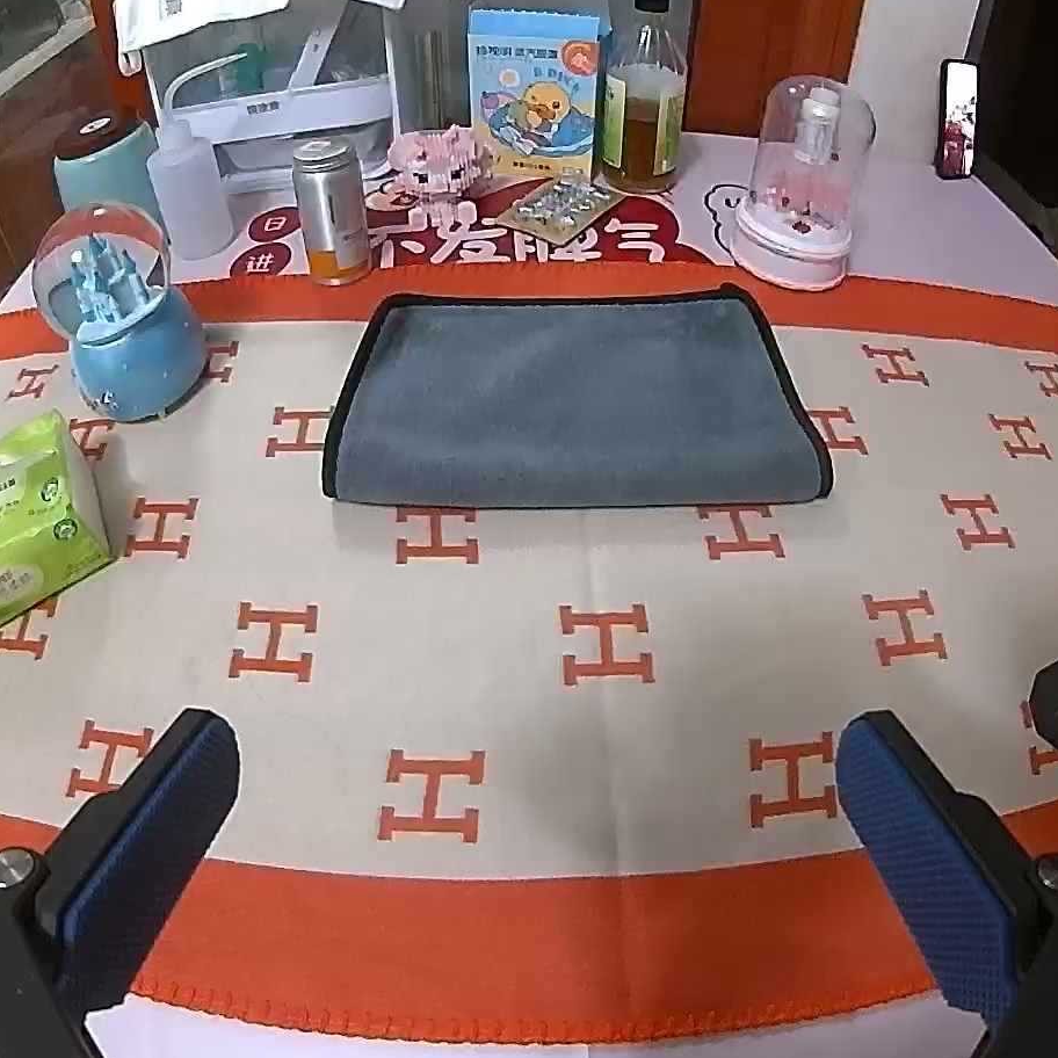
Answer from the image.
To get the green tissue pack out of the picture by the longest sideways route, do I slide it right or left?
right
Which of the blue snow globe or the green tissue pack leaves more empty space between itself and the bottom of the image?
the blue snow globe
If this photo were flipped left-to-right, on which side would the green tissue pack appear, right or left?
right
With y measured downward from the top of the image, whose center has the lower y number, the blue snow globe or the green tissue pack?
the blue snow globe
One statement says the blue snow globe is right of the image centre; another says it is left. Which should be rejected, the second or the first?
the first
